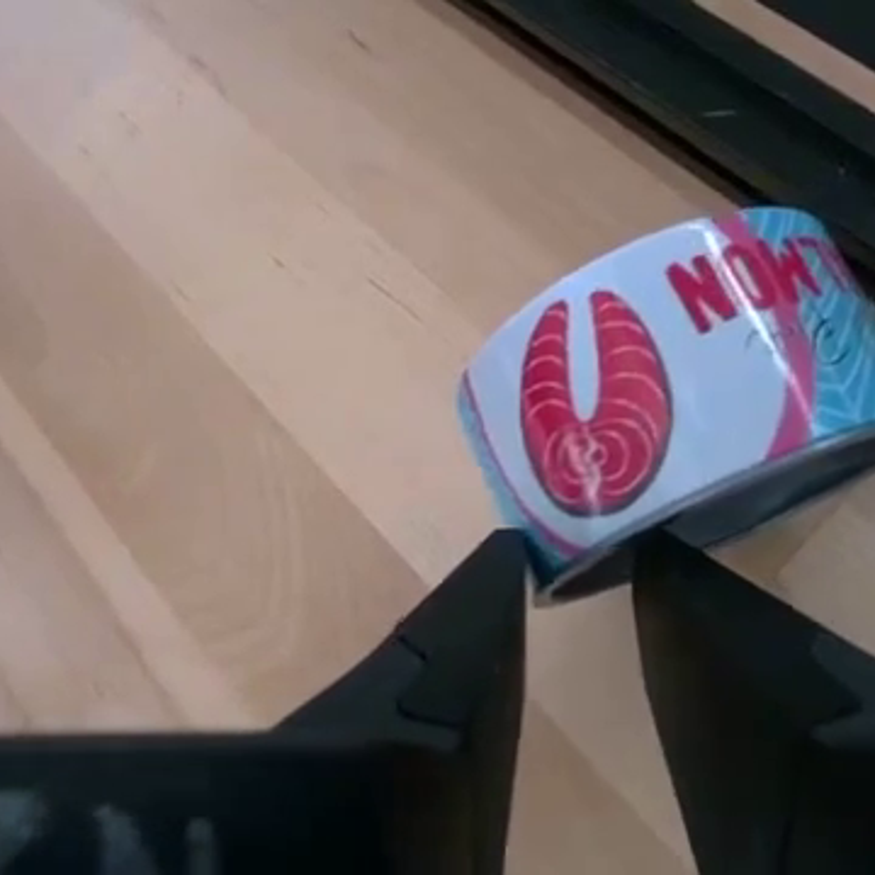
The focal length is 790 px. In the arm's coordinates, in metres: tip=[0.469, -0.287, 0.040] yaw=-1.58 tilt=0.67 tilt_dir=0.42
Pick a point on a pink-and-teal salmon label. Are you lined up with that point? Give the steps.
Pink-and-teal salmon label: pixel (701, 399)
Spot straight below the gripper: (593, 571)
Error right in the image ≈ 0.017 m
Error up in the image ≈ 0.017 m
Image right, in the arm's axes = (cos(yaw), sin(yaw)) = (cos(-1.58), sin(-1.58)) = (-0.009, -1.000)
Image up, in the arm's axes = (-sin(yaw), cos(yaw)) = (1.000, -0.009)
Move = error right · image right + error up · image up = 0.017 · (-0.009, -1.000) + 0.017 · (1.000, -0.009) = (0.017, -0.017) m
Target = tip + move = (0.469, -0.287) + (0.017, -0.017) = (0.486, -0.304) m
Length of the move = √(0.017² + (-0.017)²) = 0.024 m
Lined up (within 0.02 m)? 0.024 ≥ 0.02, so no
